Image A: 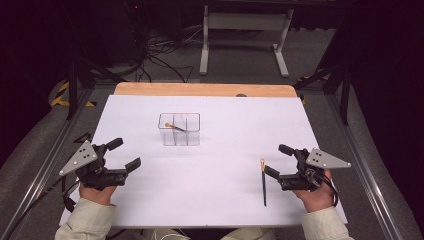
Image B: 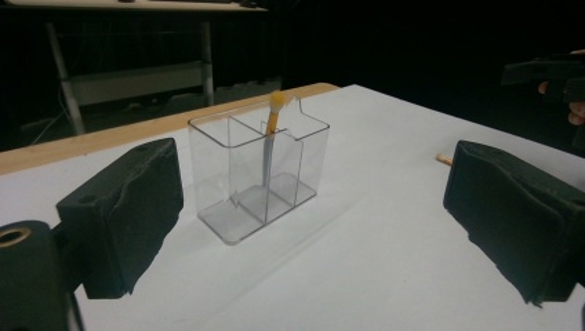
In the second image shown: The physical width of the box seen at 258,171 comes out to 5.3 inches.
